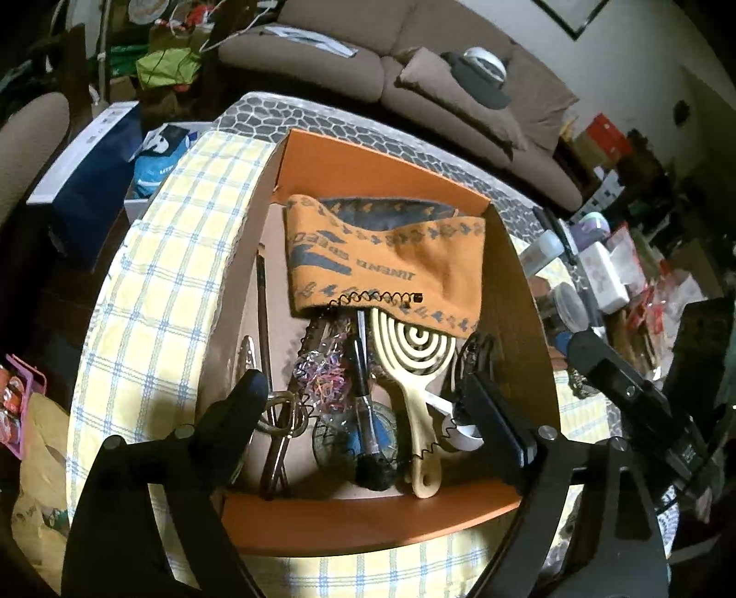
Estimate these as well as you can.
Operator: Compute the depth of the brown sofa at pixel <350, 69> in camera coordinates.
Robot: ~72.1cm
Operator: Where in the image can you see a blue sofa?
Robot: There isn't a blue sofa in this view.
Operator: Can you estimate how far pixel <404, 504> is from the cushion at pixel <442, 74>?
Robot: ~111.8cm
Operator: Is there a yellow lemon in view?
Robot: no
Operator: So how far away from us is pixel <398, 387> in this picture?
Robot: ~23.6cm
